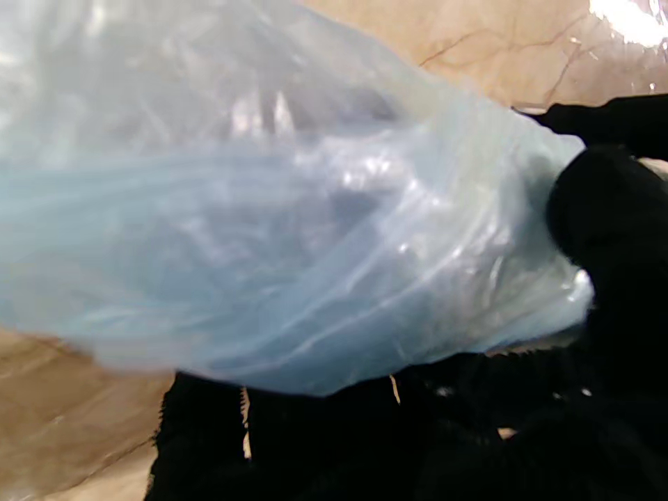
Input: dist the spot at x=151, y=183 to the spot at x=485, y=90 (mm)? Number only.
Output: 138
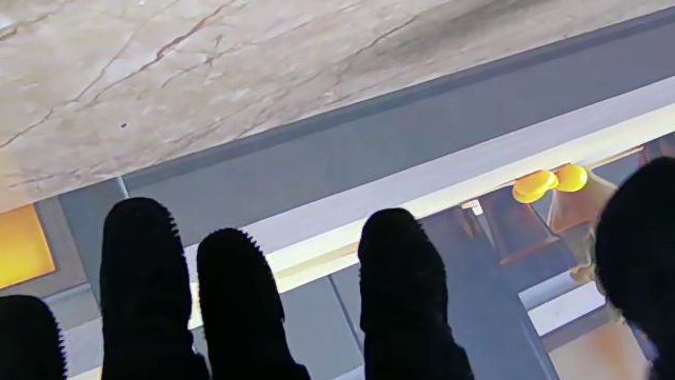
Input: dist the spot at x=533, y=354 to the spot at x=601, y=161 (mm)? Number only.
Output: 255
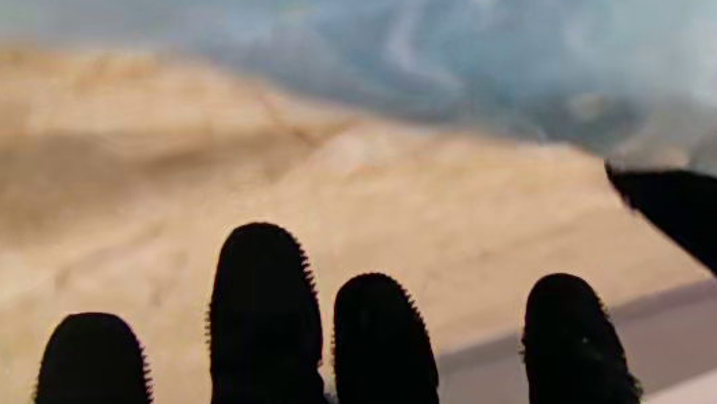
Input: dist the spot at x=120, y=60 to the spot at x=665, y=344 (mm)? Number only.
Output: 627
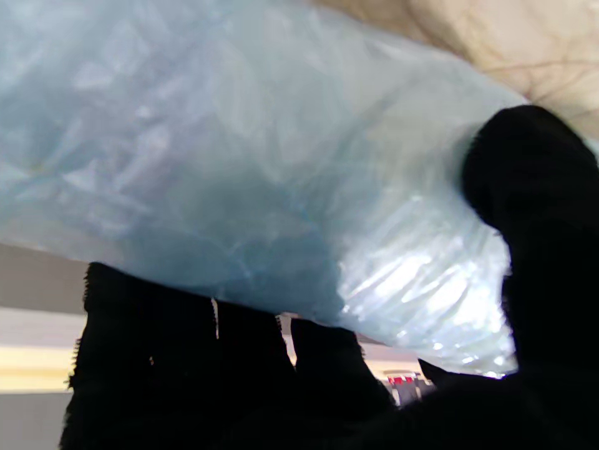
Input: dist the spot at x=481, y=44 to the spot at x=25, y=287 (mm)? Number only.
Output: 398
